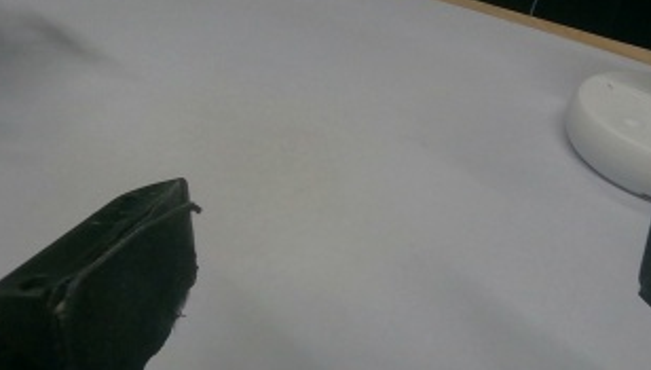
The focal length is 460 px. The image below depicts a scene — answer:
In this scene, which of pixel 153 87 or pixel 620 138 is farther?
pixel 153 87

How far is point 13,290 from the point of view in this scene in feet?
0.191

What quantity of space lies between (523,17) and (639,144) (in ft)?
1.150

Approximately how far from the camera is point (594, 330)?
0.169m

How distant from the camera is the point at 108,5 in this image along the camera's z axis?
45.6cm

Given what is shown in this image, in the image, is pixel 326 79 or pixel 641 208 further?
pixel 326 79

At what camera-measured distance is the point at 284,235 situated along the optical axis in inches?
8.38

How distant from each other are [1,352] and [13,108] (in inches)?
11.51

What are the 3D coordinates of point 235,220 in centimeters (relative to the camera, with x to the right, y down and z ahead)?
(-4.1, 1.7, 22.1)

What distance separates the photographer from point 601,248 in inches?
7.96

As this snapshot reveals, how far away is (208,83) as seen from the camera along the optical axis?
331 millimetres

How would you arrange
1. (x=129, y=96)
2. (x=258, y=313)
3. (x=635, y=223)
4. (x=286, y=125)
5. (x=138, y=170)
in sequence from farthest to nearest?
(x=129, y=96)
(x=286, y=125)
(x=138, y=170)
(x=635, y=223)
(x=258, y=313)

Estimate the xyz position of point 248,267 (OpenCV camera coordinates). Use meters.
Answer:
(-0.032, 0.034, 0.198)

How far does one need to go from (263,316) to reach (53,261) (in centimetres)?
12.3

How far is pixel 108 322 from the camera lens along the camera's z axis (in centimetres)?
6.6

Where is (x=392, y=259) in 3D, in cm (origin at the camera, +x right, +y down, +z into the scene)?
(3.0, 3.2, 20.1)

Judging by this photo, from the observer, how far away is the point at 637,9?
1.548 meters

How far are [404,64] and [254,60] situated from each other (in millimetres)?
118

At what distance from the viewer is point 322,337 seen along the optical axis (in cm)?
17.2

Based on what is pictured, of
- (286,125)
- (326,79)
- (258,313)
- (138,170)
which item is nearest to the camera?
(258,313)

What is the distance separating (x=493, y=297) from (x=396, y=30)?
303 millimetres

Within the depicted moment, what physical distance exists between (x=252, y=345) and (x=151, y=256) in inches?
4.17

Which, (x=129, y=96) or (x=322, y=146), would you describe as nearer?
(x=322, y=146)
